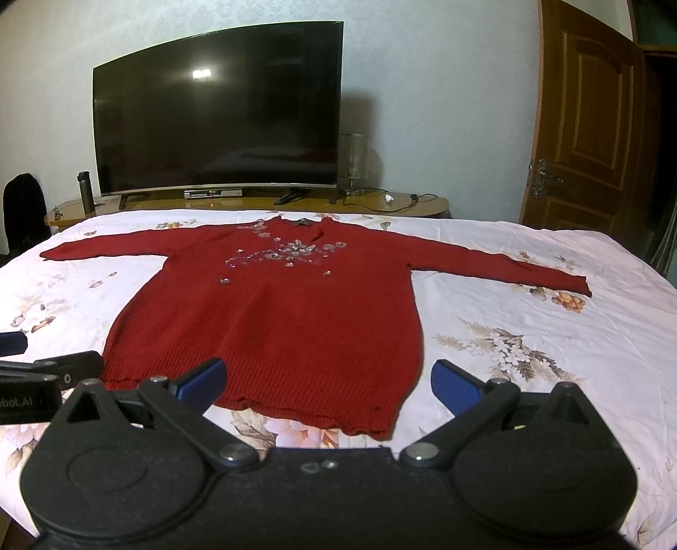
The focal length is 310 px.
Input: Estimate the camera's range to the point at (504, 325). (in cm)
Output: 40.1cm
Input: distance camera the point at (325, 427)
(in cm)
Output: 25.5cm
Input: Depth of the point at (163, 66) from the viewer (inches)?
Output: 36.3in
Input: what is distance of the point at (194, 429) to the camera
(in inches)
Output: 2.5in
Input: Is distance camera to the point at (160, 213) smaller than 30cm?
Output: nope
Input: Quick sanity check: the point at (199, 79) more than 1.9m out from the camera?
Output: nope
